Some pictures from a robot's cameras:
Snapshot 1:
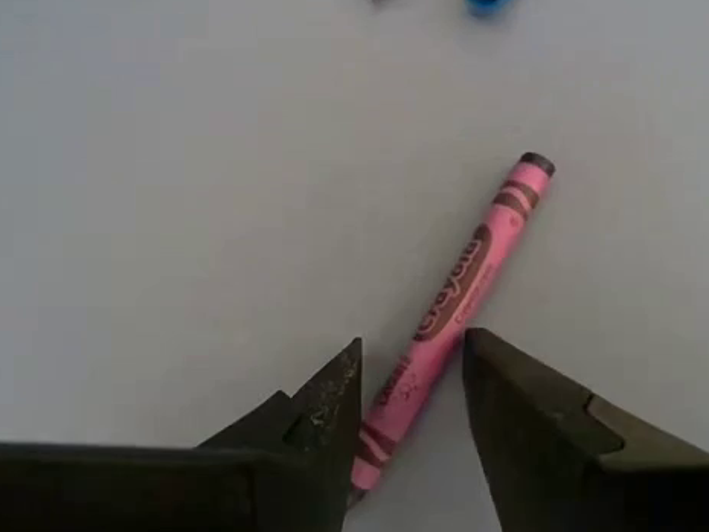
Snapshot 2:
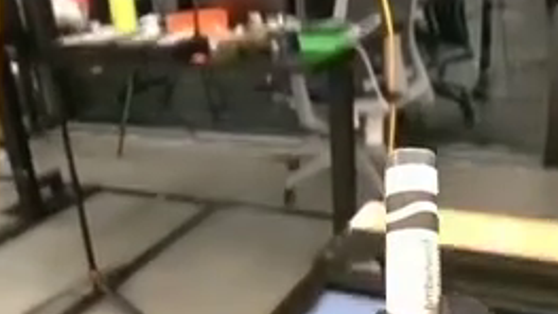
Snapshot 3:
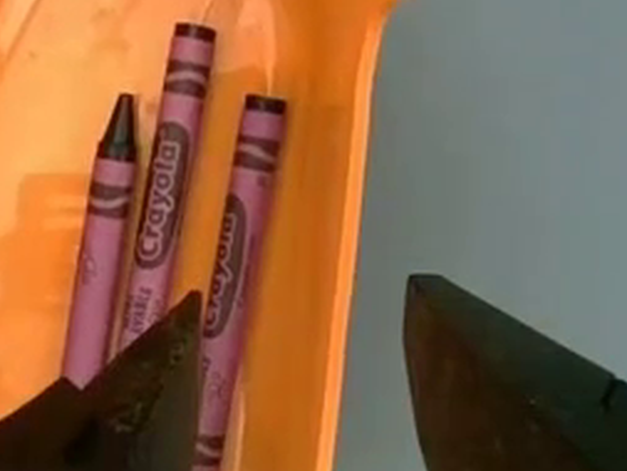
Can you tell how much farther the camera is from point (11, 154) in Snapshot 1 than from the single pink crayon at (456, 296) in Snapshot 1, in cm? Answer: 2.0
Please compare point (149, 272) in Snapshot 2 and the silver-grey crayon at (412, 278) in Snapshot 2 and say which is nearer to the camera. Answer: silver-grey crayon at (412, 278) in Snapshot 2
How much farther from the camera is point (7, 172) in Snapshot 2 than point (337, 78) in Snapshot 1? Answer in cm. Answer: 299.1
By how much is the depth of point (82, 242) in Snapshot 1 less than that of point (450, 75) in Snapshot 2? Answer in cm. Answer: 328.0
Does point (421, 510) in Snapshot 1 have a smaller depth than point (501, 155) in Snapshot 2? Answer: yes
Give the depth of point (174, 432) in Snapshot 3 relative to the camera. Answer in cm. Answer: 7.9
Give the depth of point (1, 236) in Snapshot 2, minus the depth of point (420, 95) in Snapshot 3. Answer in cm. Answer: 251.1
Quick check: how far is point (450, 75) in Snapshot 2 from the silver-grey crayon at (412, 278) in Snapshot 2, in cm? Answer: 342.0
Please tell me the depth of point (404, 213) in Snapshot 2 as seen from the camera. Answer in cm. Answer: 10.6
